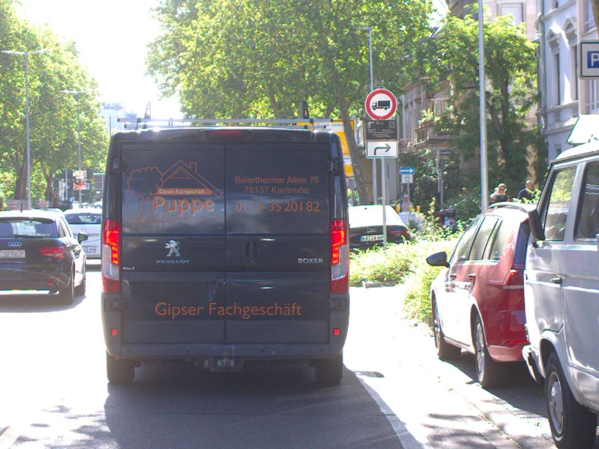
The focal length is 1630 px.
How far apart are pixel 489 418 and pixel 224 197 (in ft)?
8.81

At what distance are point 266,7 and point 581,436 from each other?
58675 millimetres

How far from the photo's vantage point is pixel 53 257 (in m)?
24.0

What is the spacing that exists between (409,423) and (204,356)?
192cm

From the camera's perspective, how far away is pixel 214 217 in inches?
502

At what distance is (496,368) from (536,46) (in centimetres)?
5755

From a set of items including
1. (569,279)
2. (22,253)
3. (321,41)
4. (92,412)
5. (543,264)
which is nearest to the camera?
(569,279)

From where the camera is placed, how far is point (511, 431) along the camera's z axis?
1113 cm

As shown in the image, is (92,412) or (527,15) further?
(527,15)

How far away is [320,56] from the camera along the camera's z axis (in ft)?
219

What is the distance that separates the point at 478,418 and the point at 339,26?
5645cm

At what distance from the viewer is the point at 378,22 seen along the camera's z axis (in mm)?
67446

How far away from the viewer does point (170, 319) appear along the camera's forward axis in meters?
12.7

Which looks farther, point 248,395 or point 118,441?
point 248,395

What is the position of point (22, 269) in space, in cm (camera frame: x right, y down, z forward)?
(-411, 66, 2401)

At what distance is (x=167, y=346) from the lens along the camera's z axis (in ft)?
41.8

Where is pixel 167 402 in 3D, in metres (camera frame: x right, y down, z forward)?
(-1.01, 1.36, 12.53)

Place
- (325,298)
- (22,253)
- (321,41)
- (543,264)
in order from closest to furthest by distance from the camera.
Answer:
(543,264)
(325,298)
(22,253)
(321,41)

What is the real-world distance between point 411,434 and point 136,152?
3.30 metres

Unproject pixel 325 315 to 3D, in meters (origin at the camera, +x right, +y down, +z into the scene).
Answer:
(0.20, 0.71, 12.75)

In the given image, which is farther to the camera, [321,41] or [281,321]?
[321,41]

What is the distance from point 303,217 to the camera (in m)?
12.8

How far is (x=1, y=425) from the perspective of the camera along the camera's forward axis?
1130 cm
